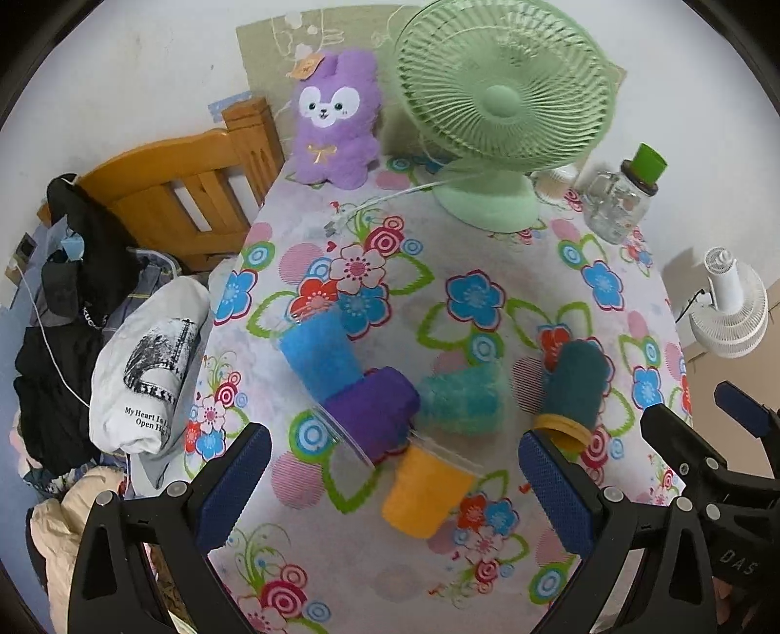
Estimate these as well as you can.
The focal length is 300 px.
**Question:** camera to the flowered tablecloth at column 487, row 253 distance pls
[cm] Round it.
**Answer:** 38 cm

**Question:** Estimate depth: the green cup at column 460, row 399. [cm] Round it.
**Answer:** 24 cm

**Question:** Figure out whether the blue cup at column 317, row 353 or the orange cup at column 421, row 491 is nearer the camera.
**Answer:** the orange cup

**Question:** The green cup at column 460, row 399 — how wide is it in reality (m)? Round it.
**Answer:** 0.07 m

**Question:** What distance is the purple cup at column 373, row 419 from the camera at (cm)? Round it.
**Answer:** 24 cm

